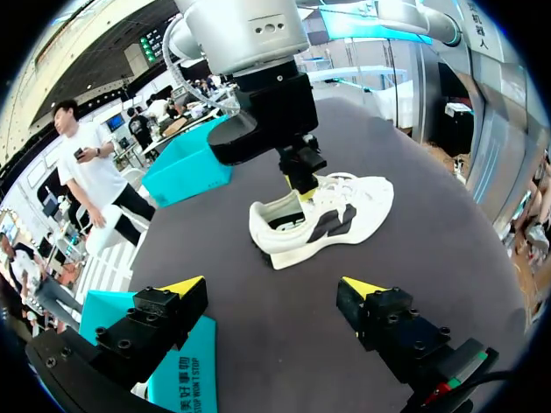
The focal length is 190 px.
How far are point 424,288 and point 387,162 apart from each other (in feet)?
1.146

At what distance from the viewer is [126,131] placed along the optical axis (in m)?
4.311

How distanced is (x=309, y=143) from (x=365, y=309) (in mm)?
163

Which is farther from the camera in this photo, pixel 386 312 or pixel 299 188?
pixel 299 188

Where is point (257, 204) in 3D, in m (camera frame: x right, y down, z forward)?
(-0.029, -0.003, 0.288)

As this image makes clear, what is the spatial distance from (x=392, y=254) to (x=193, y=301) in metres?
0.317

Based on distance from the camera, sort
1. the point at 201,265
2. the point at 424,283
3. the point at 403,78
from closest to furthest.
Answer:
the point at 424,283 < the point at 201,265 < the point at 403,78

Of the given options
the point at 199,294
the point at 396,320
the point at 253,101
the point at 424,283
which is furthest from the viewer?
the point at 424,283

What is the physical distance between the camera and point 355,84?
3.829m

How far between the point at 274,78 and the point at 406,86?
249.1 centimetres

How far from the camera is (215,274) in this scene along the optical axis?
353 millimetres

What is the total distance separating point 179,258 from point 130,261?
103.6 cm

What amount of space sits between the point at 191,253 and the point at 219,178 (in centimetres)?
25.1

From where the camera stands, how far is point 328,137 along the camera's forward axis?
606mm

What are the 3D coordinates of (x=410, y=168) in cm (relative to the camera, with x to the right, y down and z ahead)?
(36.4, -10.5, 39.6)

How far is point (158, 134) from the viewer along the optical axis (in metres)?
2.118

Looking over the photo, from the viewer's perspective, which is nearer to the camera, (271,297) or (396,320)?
(396,320)

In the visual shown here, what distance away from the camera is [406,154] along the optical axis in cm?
43.6

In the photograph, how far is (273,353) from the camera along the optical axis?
21.9 centimetres

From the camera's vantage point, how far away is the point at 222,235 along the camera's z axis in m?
0.425

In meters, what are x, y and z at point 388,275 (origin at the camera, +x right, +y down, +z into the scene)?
(0.188, 0.113, 0.252)

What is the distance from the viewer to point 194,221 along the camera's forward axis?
493mm
